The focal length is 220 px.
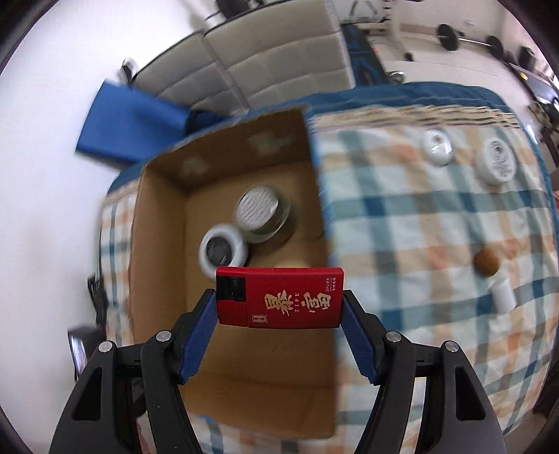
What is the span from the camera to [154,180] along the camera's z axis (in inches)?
11.34

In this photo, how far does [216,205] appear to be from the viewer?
337 millimetres

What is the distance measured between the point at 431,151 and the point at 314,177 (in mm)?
183

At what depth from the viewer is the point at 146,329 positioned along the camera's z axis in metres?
0.23

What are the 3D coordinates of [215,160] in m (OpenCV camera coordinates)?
(-0.090, -0.111, 0.293)

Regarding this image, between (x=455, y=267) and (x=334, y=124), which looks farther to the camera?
(x=334, y=124)

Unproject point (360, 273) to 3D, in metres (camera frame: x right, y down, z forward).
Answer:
(0.103, 0.046, 0.250)

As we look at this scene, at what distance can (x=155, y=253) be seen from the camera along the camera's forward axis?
0.28 m

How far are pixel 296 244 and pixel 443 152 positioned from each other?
0.834 ft

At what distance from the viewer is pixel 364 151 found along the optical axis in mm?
272

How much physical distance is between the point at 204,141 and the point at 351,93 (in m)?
0.25

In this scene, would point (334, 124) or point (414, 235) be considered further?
point (334, 124)

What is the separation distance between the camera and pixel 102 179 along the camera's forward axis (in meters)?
0.55

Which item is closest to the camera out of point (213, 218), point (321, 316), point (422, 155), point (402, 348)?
point (402, 348)

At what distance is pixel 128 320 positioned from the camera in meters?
0.38

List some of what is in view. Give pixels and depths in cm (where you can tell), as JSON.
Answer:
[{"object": "small white cylinder", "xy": [503, 295]}, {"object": "brown ball", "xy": [486, 262]}, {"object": "jar", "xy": [222, 250], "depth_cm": 28.8}, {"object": "checked cloth", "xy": [419, 227], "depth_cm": 23.3}, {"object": "cardboard box", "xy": [168, 279], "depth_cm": 29.6}, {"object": "metal tin", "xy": [262, 213], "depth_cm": 24.4}]

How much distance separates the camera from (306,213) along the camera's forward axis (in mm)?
287

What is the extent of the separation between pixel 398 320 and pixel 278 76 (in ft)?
2.42
